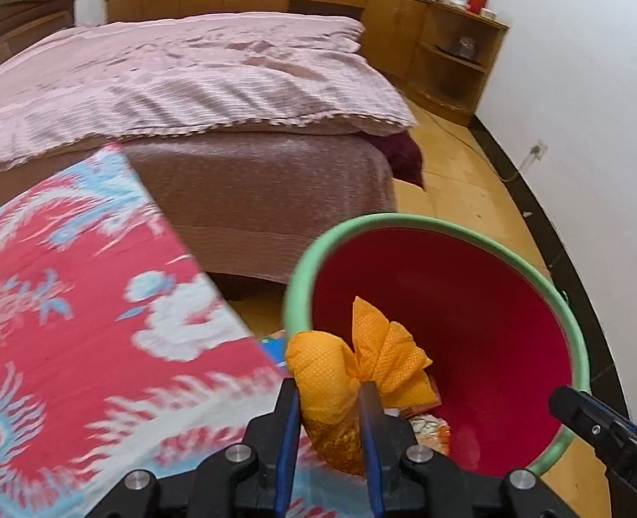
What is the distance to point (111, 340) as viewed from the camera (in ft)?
0.532

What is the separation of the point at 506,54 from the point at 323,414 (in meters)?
2.224

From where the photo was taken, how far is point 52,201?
0.797 feet

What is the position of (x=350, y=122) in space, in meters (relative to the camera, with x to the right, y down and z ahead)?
(0.051, -0.231, 0.535)

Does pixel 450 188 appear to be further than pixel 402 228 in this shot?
Yes

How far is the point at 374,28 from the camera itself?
85.46 inches

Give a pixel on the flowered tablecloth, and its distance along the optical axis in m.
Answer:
[64, 368], 0.145 m

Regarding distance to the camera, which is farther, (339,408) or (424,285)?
(424,285)

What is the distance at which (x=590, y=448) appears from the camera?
0.637m

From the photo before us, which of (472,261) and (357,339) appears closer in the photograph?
(357,339)

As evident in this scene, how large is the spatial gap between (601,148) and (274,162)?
1177mm

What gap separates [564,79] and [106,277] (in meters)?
1.704

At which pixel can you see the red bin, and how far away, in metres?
[566, 319], 0.233 metres

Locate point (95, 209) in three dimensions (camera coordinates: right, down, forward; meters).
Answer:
(-0.187, -0.048, 0.238)

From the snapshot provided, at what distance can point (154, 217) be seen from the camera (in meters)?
0.236

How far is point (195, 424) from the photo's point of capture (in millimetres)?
138

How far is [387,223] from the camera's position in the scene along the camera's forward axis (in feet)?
0.942

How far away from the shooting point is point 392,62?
7.409 ft

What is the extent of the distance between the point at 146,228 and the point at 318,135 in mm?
398
